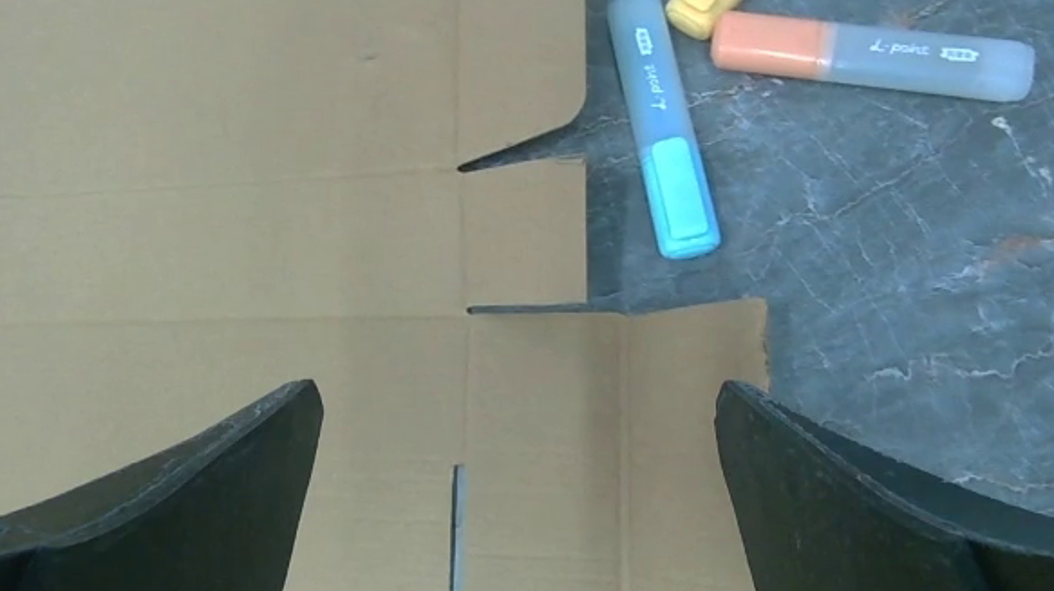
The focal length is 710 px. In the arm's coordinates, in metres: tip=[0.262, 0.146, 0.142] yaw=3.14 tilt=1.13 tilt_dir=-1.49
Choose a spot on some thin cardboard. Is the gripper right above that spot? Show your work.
Thin cardboard: pixel (228, 71)
Where the gripper would land: (581, 433)
Error right in the image ≈ -0.163 m
Error up in the image ≈ 0.174 m
Image right, in the arm's axes = (cos(yaw), sin(yaw)) = (cos(3.14), sin(3.14)) = (-1.000, 0.002)
Image up, in the arm's axes = (-sin(yaw), cos(yaw)) = (-0.002, -1.000)
Move = error right * image right + error up * image up = -0.163 * (-1.000, 0.002) + 0.174 * (-0.002, -1.000) = (0.163, -0.174) m
New position = tip + move = (0.262, 0.146) + (0.163, -0.174) = (0.425, -0.028) m
Distance to move = sqrt(0.163^2 + (-0.174)^2) = 0.238 m
Lined up (within 0.02 m)? 0.238 >= 0.02, so no
